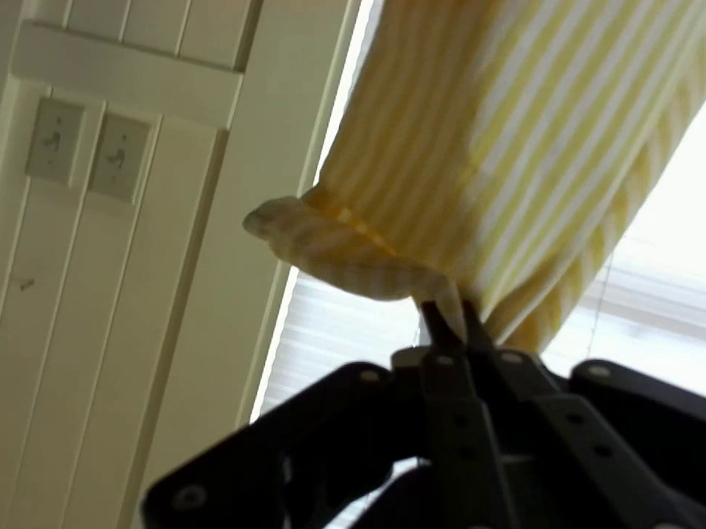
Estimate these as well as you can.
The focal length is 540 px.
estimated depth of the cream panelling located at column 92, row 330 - 78.9 centimeters.
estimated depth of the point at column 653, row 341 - 72.2 centimeters.
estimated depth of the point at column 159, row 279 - 78.1 centimeters.
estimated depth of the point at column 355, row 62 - 76.1 centimeters.
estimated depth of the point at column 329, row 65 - 75.7 centimeters.
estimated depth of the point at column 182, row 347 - 77.8 centimeters.
